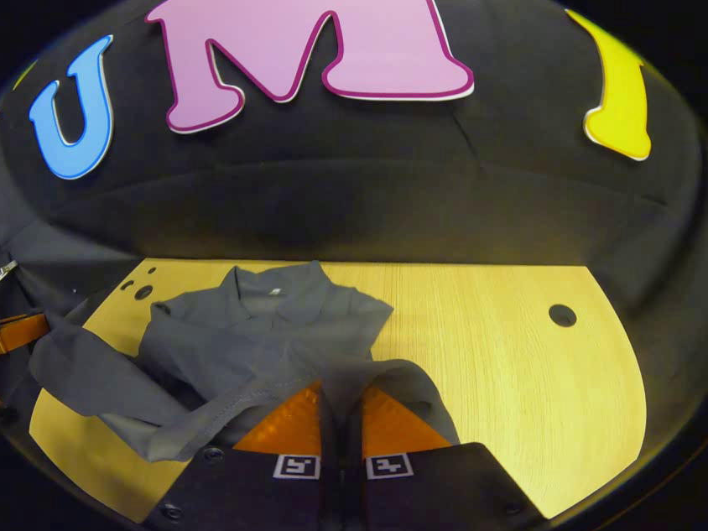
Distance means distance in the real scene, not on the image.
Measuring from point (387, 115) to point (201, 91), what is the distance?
21.9 cm

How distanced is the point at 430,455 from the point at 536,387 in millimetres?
300

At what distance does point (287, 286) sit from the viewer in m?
0.461

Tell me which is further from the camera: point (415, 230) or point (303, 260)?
point (303, 260)

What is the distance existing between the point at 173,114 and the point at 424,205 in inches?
14.59

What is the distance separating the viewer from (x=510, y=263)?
0.452 metres

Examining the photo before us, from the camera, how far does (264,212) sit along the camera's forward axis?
393mm

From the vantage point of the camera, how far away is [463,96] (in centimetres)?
22.0

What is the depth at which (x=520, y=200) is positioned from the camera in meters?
0.328

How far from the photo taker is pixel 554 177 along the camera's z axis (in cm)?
28.2

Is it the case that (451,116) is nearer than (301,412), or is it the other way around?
(301,412)

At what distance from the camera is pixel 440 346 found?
0.338 meters

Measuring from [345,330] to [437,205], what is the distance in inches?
9.17

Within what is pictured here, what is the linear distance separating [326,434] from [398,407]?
38mm

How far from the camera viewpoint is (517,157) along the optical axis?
272 millimetres

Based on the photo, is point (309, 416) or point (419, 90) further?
point (419, 90)

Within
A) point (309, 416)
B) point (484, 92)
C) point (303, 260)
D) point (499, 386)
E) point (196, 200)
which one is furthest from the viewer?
point (303, 260)

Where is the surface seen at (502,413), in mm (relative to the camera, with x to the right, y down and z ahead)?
(177, 194, 235)

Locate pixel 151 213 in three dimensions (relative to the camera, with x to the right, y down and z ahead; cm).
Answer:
(-38.2, -11.5, 40.0)

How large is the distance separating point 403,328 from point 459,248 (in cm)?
18.1

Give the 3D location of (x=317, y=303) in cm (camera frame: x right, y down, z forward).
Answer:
(-5.7, 6.8, 42.0)

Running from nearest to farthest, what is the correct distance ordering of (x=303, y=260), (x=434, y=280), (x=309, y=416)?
(x=309, y=416) < (x=434, y=280) < (x=303, y=260)

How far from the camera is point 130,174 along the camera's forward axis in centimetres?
31.0
